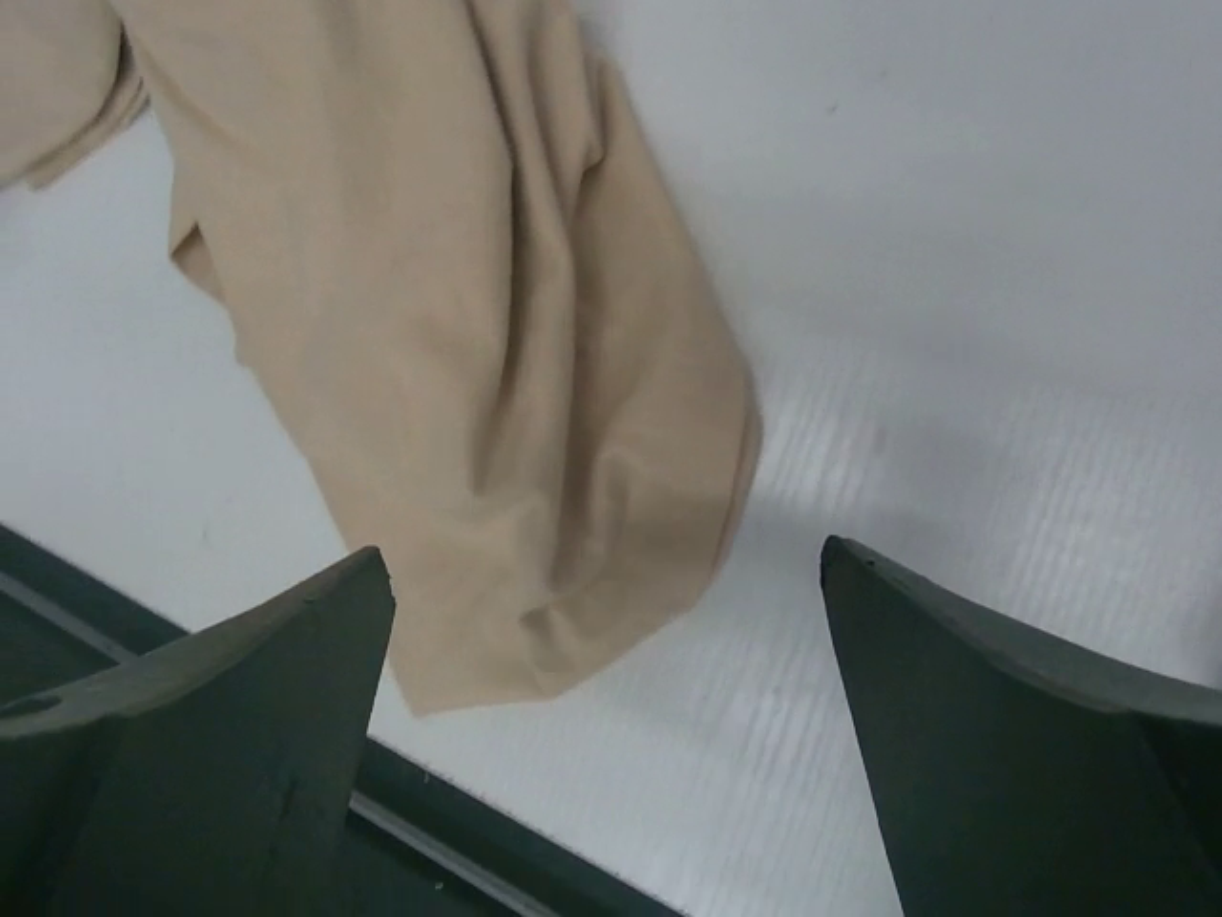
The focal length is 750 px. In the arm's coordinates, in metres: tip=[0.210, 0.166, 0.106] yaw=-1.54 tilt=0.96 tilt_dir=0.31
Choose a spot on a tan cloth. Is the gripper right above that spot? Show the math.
Tan cloth: pixel (554, 319)
Where the gripper would land: (717, 530)
Gap right in the picture ≈ -0.051 m
Gap up in the picture ≈ 0.069 m
Picture right, in the arm's axes = (cos(yaw), sin(yaw)) = (cos(-1.54), sin(-1.54)) = (0.031, -1.000)
Picture up, in the arm's axes = (-sin(yaw), cos(yaw)) = (1.000, 0.031)
Move = gap right × picture right + gap up × picture up = -0.051 × (0.031, -1.000) + 0.069 × (1.000, 0.031) = (0.067, 0.053) m
Target = tip + move = (0.210, 0.166) + (0.067, 0.053) = (0.277, 0.219) m
Distance to move = √(0.067² + 0.053²) = 0.085 m
Lined up (within 0.02 m)? 0.085 ≥ 0.02, so no
